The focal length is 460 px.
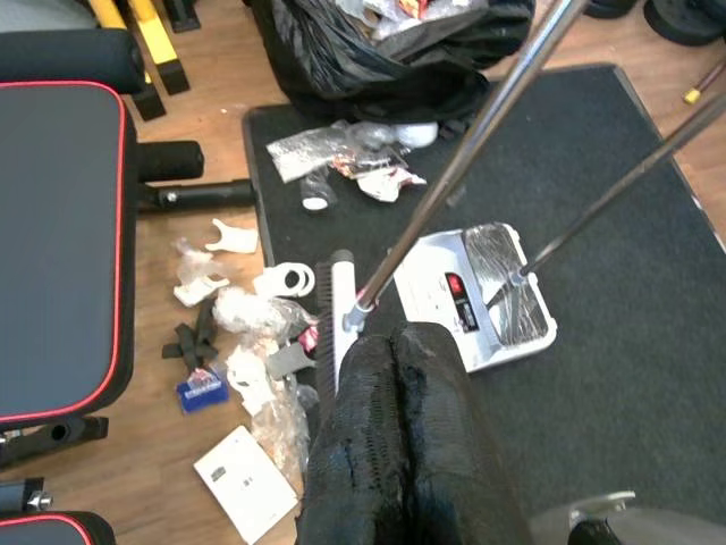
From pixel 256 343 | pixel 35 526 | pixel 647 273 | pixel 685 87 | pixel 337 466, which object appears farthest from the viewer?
pixel 685 87

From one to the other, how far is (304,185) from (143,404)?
1.588 feet

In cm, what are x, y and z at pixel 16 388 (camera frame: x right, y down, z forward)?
(-24.8, 8.3, 32.1)

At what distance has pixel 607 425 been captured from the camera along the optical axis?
81.9 cm

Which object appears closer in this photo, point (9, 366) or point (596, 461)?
point (9, 366)

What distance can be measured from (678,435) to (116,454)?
37.76 inches

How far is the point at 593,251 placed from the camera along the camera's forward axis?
3.093ft

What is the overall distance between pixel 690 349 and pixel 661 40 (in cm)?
82.4

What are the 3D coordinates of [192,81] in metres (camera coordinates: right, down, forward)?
(-0.394, -0.420, 1.016)

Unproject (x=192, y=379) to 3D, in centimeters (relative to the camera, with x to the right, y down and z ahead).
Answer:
(-28.2, 17.4, 72.9)

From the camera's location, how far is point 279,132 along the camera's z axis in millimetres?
966

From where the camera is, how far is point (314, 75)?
788 mm

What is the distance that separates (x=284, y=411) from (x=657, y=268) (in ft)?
2.600

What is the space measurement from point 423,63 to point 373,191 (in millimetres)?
244

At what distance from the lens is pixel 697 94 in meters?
1.103

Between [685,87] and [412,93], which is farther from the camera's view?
[685,87]

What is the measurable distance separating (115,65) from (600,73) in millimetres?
1100

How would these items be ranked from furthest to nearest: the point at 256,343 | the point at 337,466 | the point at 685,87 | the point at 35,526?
the point at 685,87 > the point at 256,343 > the point at 35,526 > the point at 337,466

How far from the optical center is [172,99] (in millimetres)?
990

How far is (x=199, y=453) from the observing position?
72.4 cm

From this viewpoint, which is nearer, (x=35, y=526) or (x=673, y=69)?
(x=35, y=526)

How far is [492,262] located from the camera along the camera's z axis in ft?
2.686

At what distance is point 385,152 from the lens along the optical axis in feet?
3.072
